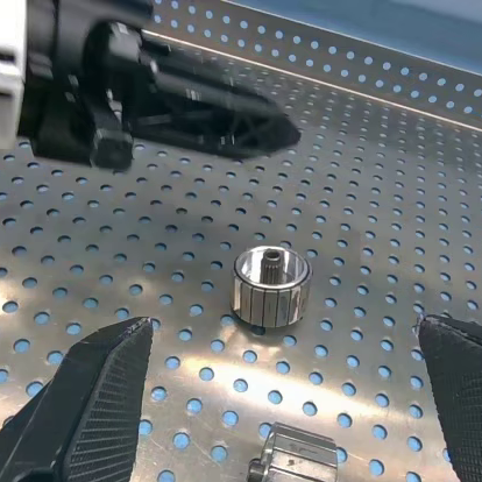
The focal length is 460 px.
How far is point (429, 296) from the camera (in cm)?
26.3
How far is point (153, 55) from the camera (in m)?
0.168
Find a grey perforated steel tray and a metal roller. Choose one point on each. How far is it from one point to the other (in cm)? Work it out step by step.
Grey perforated steel tray: pixel (7, 255), depth ≈ 23.0 cm
Metal roller: pixel (270, 274), depth ≈ 21.5 cm
Difference across the image ≈ 13.1 cm
Depth difference = 23.0 - 21.5 = 1.5 cm
Distance = √(difference across the image² + depth difference²) = √(13.1² + 1.5²) = 13.2 cm
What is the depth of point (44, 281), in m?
0.224
